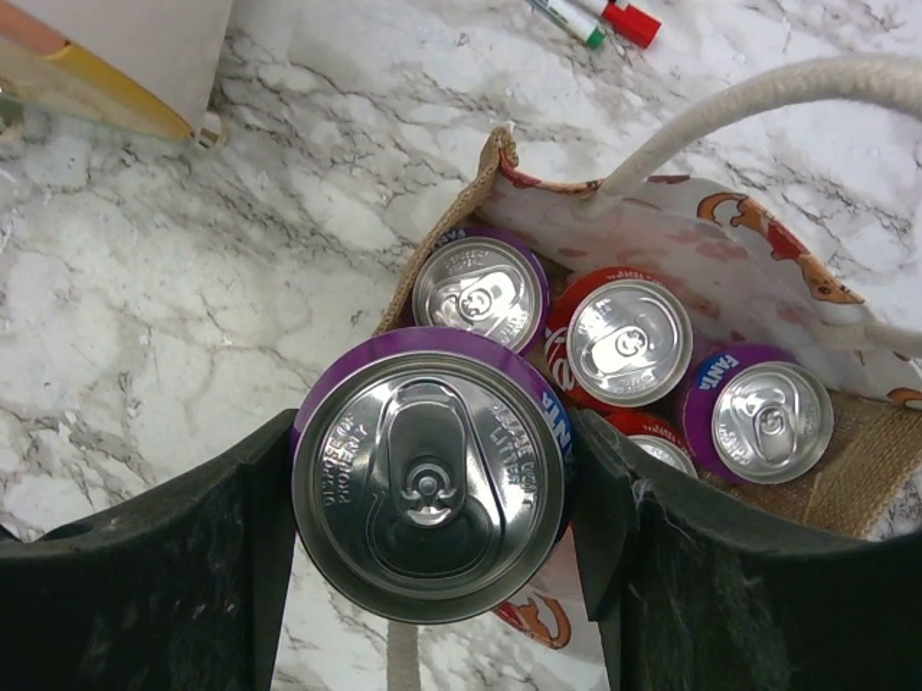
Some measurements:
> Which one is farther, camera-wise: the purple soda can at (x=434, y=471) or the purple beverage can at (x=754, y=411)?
I'd go with the purple beverage can.
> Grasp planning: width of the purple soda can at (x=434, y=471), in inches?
It measures about 2 in.
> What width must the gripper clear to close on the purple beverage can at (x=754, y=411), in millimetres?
Maybe 64 mm.
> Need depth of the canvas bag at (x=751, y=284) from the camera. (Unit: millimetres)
Roughly 240 mm.
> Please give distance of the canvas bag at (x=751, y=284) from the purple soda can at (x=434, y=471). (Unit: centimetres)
It comes to 19 cm.
